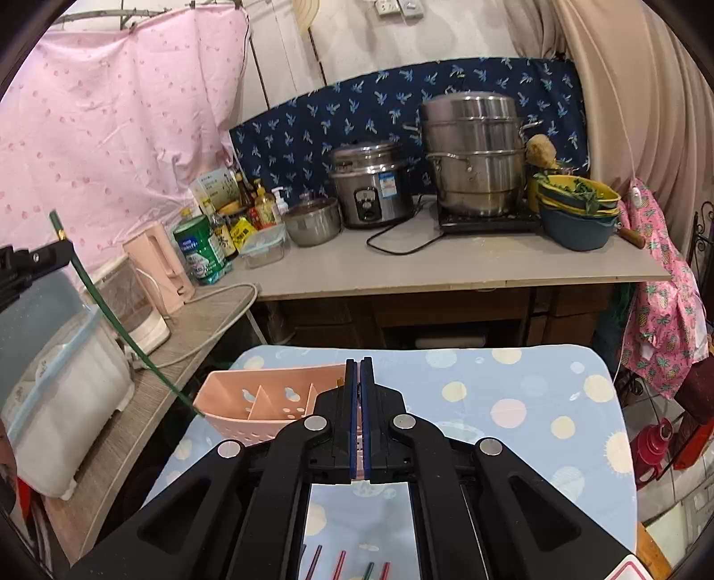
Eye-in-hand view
**Question:** what is distance of the spot at pixel (407, 99) to the camera
[millimetres] Return JSON.
**Answer:** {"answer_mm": 773}

**Question:** The spot at pixel (260, 158) or the spot at pixel (555, 463): which one is nearer the camera? Return JSON.
**Answer:** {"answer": "spot at pixel (555, 463)"}

**Question:** From where this photo was taken, how far away is the spot at pixel (237, 133) (millimetres)? Return JSON.
**Answer:** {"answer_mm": 979}

**Question:** I want the depth gap: how far behind the spot at pixel (159, 246) is the spot at pixel (226, 224) (millimetres)? Return JSON.
**Answer:** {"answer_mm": 348}

**Question:** How far apart are the spot at pixel (260, 158) and the spot at pixel (237, 133) in real space, point to point (millimetres)? Return JSON.
**Answer:** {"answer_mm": 170}

